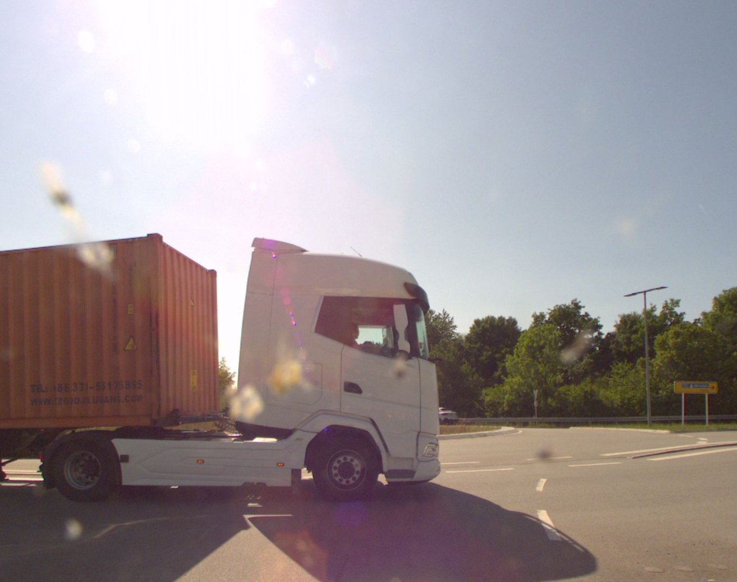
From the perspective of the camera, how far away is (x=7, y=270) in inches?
315

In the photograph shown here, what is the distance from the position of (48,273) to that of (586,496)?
886 centimetres

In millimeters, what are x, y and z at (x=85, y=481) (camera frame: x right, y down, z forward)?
(-4318, 2819, 7151)

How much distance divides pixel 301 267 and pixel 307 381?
1.70 meters

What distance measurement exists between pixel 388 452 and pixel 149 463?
361cm

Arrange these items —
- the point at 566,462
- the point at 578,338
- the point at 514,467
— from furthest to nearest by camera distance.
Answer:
1. the point at 578,338
2. the point at 566,462
3. the point at 514,467

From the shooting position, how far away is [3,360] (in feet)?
25.3

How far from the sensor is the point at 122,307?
7.73 metres

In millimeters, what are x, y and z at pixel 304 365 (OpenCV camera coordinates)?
(-970, 1080, 7596)

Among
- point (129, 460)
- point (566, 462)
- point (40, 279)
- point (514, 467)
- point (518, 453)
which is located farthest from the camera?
point (518, 453)

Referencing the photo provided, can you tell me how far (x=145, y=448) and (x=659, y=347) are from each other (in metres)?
50.3

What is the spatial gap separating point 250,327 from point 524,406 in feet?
142

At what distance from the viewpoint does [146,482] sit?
7172mm

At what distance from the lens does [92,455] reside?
23.8 ft

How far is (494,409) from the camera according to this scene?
48316 mm

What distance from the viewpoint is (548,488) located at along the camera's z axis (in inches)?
331

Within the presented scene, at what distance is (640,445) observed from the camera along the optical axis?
16858 mm

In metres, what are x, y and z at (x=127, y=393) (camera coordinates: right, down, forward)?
(-3.69, 1.51, 7.46)

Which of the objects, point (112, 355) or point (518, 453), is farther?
point (518, 453)

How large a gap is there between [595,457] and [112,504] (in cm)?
1130

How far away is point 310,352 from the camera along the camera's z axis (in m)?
7.66

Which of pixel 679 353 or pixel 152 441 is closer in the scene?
pixel 152 441

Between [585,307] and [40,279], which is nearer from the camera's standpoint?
[40,279]
